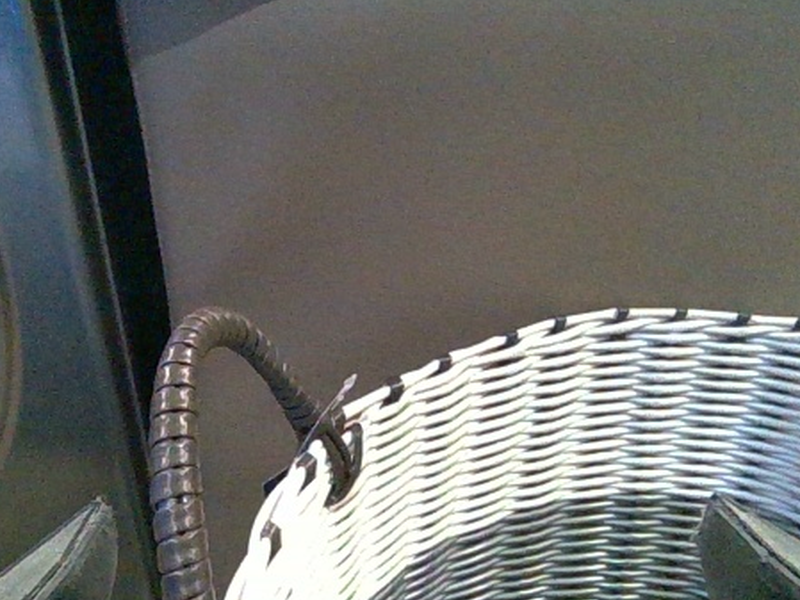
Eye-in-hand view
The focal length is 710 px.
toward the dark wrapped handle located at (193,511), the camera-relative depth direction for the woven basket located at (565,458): closer
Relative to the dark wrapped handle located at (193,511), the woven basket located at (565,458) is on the right in the image.
